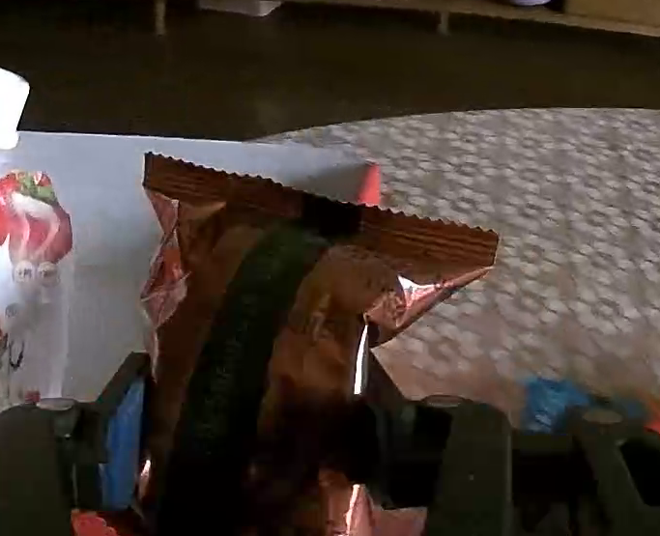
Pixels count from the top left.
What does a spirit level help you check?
It helps you check whether a surface is perfectly horizontal or vertical.
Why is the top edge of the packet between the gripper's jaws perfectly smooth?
It isn't smooth; the packet's top edge is jagged with small zigzag teeth.
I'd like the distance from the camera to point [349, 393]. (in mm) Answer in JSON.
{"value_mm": 116}
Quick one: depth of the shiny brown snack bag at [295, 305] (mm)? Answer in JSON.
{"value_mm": 122}
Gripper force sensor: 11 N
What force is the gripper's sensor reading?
11 N
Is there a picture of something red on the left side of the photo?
Yes, there is a red picture with a bit of green at its top on the left.
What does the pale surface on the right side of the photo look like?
It has a repeating pattern of small, light, rounded shapes.
